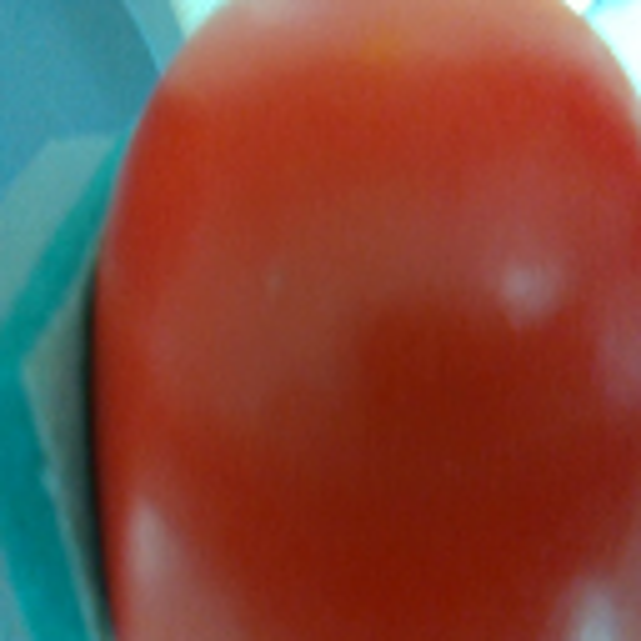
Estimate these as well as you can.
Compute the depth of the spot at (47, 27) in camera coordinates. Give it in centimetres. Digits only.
20

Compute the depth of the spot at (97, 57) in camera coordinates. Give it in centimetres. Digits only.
20

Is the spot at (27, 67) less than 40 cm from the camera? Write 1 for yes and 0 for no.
1

